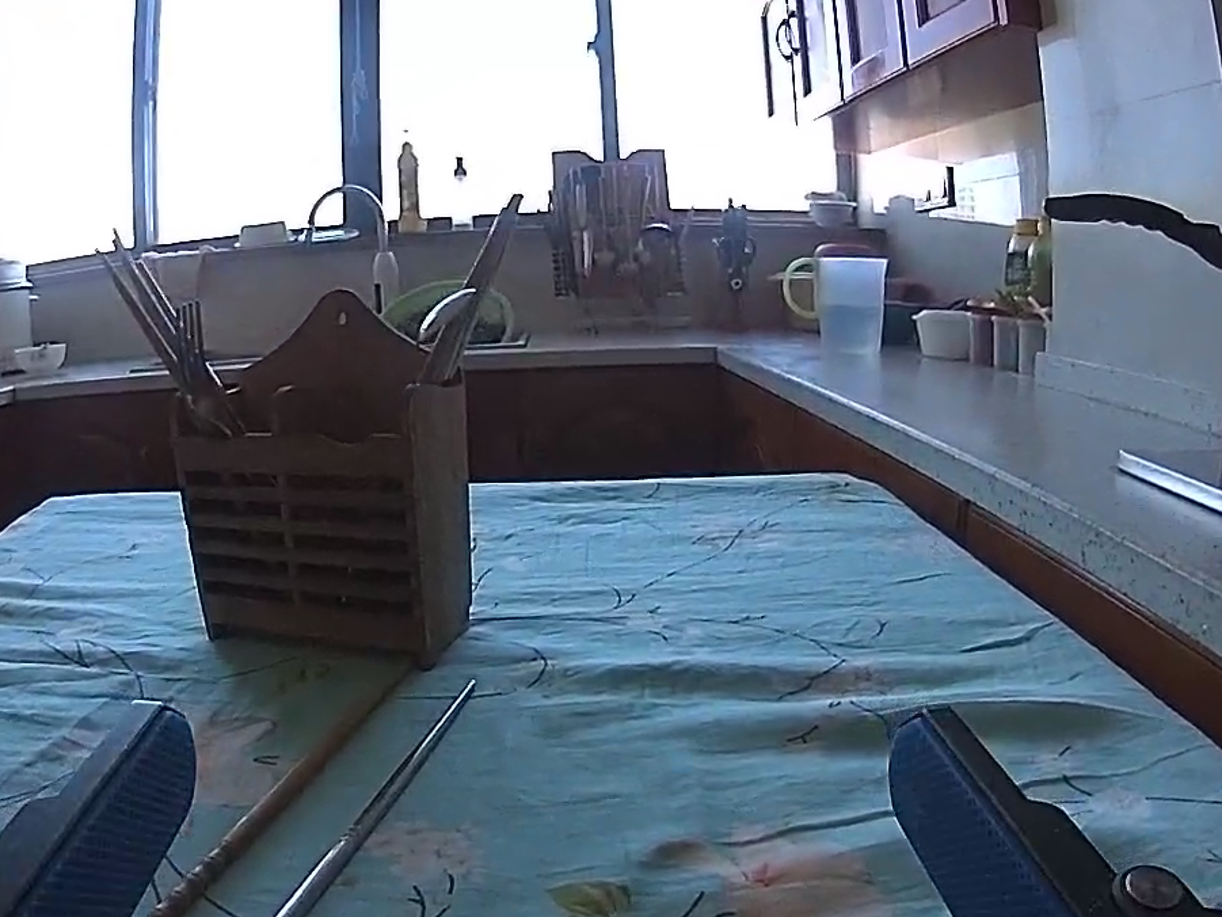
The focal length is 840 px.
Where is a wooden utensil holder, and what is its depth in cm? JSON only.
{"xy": [319, 537], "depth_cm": 40.5}
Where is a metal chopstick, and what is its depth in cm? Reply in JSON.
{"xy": [319, 879], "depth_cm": 23.9}
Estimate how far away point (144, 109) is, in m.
2.038
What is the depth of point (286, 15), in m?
2.009
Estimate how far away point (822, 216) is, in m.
1.983
